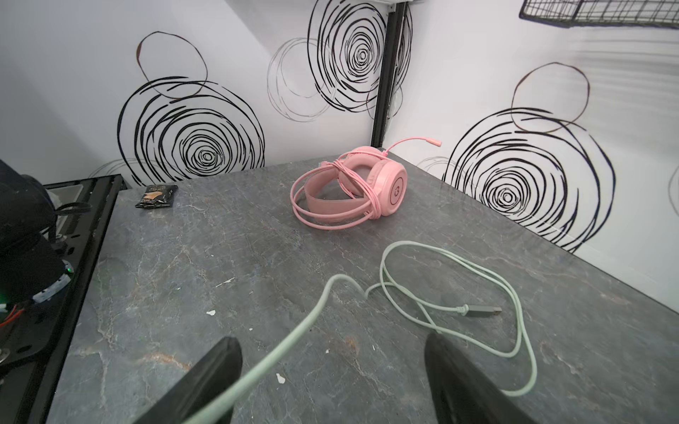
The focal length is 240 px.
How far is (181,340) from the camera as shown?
0.866 ft

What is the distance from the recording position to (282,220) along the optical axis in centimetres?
44.7

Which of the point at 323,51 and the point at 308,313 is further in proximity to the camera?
the point at 323,51

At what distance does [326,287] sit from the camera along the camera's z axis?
324 mm

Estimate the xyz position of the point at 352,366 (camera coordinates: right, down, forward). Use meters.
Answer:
(0.022, 0.157, 0.253)

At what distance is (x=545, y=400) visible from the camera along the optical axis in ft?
0.78

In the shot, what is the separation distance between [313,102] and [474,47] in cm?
40.9

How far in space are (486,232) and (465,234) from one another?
4.5 cm

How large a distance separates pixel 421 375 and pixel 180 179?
0.64 meters

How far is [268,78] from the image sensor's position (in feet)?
1.97

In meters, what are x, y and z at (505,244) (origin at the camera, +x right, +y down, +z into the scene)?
(0.316, 0.059, 0.428)

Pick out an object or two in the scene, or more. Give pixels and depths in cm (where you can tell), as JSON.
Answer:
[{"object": "pale green cable", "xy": [284, 346]}, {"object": "pink headset", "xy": [393, 186], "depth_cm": 43.7}]

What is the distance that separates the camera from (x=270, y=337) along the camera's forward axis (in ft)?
0.89

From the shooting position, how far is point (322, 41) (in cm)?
62.0

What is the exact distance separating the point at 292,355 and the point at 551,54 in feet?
2.07

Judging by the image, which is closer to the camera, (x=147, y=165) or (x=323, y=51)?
(x=147, y=165)

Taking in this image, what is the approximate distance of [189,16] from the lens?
1.562 ft

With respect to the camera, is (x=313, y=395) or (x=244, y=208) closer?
(x=313, y=395)
